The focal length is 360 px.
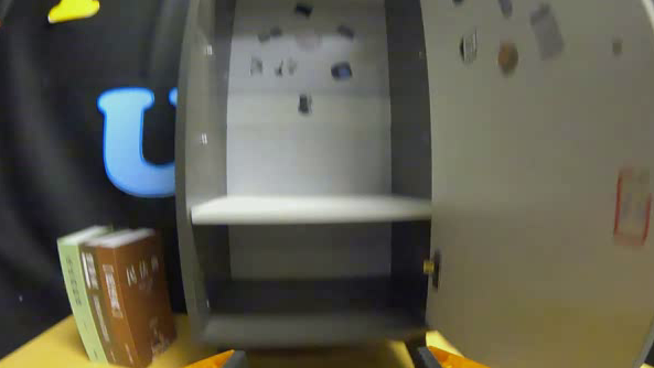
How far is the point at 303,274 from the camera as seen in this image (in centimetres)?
70.3

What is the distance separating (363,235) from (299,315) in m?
0.259

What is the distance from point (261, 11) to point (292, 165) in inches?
16.53

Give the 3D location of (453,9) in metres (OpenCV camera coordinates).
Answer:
(0.160, -0.252, 0.376)

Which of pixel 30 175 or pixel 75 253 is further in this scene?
pixel 30 175

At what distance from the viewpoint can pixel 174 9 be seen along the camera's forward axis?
2.686ft

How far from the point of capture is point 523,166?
10.97 inches

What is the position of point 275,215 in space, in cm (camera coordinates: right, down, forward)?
(-6.7, 4.6, 44.8)

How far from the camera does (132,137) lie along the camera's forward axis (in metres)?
0.800

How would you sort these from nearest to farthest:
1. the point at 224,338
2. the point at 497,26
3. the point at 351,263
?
the point at 497,26 → the point at 224,338 → the point at 351,263

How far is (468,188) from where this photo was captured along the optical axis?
381mm

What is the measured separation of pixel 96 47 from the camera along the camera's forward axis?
0.761 meters

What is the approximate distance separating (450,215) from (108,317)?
22.39 inches

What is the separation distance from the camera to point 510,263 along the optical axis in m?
0.295

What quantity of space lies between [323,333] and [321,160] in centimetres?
42.1

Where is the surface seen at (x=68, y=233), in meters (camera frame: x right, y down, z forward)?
(-0.696, 0.148, 0.760)

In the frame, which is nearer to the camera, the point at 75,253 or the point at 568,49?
the point at 568,49

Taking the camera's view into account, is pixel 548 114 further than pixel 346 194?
No

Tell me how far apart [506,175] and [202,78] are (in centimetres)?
45.6

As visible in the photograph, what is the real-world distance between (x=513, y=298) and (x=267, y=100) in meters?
0.630

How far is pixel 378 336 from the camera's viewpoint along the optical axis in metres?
0.450

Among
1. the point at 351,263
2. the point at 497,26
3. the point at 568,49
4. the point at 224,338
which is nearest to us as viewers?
the point at 568,49

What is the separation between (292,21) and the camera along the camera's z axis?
733 millimetres
